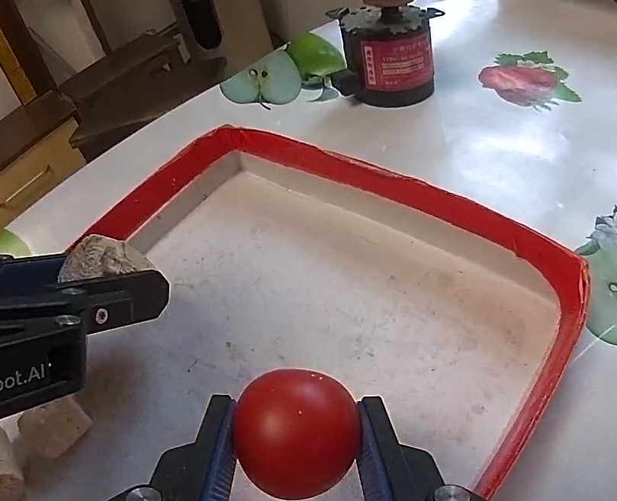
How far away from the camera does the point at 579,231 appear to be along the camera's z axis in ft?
0.651

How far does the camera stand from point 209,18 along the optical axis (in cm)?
168.6

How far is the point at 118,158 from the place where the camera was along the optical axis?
0.917ft

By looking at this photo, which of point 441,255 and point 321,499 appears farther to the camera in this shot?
point 441,255

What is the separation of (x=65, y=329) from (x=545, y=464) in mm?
155

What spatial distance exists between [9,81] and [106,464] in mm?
2006

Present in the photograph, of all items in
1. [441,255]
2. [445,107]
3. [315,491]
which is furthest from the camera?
[445,107]

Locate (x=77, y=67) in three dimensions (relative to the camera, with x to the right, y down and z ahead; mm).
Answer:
(-988, -815, 1755)

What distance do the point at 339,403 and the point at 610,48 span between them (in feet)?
1.287

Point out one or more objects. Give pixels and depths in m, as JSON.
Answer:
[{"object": "red tomato", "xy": [297, 433], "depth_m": 0.099}, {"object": "tray", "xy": [403, 186], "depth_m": 0.198}]

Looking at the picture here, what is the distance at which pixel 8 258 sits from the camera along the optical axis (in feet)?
0.547

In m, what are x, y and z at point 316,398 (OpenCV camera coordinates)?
(0.002, 0.034, 0.104)

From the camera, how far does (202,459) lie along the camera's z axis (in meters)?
0.086

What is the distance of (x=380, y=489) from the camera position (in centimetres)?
8.1

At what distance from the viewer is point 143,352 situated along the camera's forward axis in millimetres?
196

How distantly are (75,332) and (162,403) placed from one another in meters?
0.082

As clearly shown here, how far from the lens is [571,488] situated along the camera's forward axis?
0.126 m

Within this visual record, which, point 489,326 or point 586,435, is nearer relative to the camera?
point 586,435
